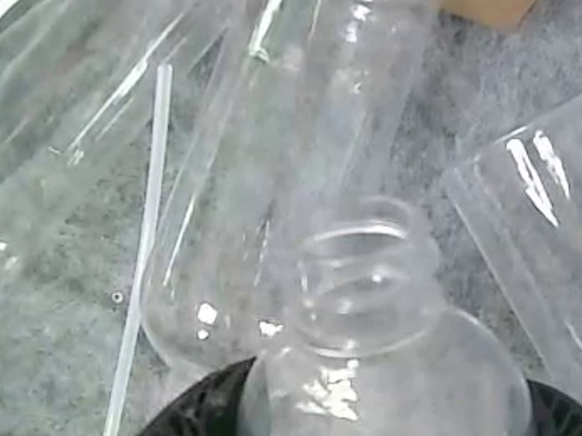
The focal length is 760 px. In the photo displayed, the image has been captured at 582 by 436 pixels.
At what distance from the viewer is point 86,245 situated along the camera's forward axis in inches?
7.73

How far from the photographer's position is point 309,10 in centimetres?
18.1

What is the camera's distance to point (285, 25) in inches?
7.20

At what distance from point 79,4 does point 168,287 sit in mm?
72

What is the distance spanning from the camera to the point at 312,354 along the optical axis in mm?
132

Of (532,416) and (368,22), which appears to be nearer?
(532,416)

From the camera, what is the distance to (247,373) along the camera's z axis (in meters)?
0.135

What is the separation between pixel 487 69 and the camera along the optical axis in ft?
0.624

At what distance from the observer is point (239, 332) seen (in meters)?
0.180

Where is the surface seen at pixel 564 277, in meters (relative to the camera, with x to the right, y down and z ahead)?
(0.068, 0.015, 0.185)

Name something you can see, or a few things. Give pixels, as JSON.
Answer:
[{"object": "uncapped bottle", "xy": [371, 297]}]

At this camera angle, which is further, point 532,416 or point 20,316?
point 20,316

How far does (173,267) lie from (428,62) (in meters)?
0.081

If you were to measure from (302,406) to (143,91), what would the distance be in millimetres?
101

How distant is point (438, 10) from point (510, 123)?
0.108 feet

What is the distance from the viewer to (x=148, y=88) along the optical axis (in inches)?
7.72

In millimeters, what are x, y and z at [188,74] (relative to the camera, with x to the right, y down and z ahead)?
(-25, -35, 196)
